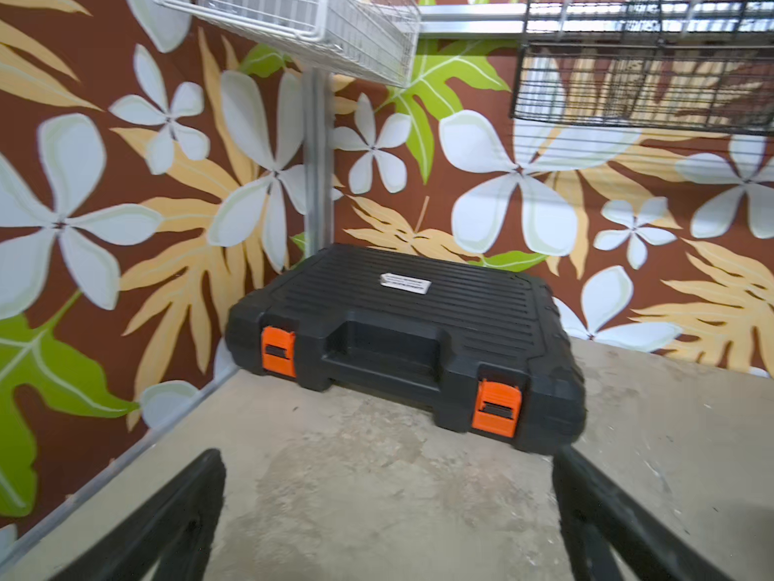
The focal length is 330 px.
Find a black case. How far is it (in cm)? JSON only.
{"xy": [410, 345], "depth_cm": 34.4}
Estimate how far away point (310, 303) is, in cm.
37.4
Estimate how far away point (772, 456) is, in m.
0.325
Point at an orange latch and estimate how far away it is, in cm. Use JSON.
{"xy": [500, 397], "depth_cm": 28.9}
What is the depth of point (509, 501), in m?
0.268
